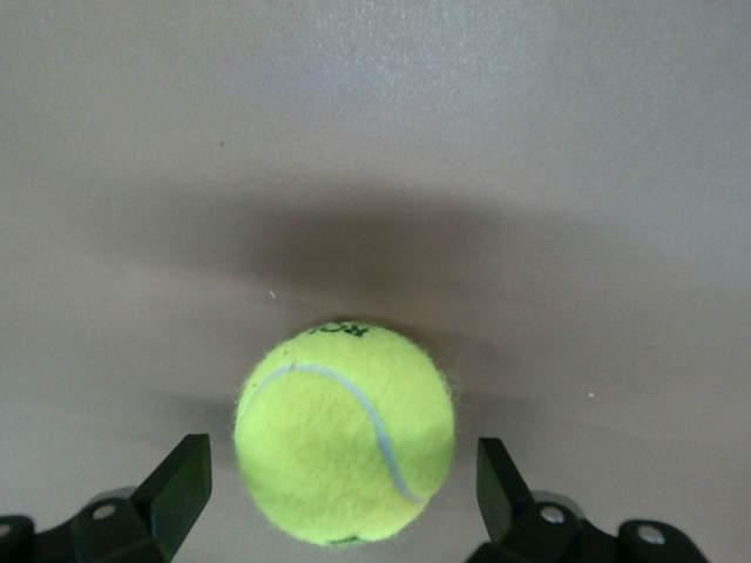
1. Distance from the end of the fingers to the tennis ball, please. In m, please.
The gap is 0.045 m.
